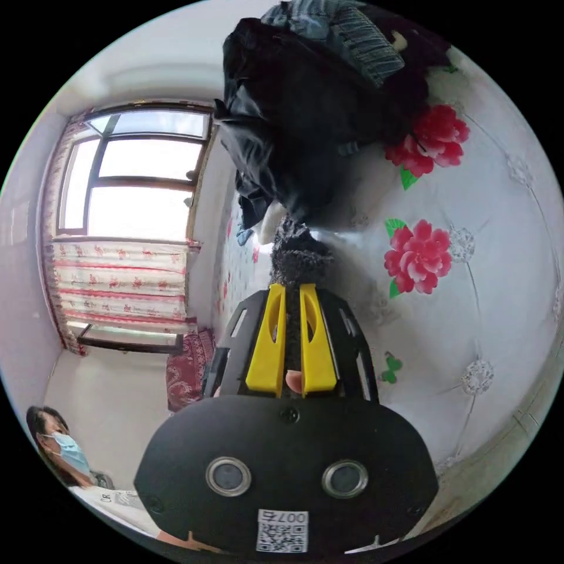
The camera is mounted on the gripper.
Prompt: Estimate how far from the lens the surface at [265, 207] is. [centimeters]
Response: 43.2

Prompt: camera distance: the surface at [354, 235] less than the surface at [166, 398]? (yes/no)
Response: yes

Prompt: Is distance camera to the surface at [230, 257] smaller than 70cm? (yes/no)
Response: no

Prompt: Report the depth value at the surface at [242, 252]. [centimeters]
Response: 86.0

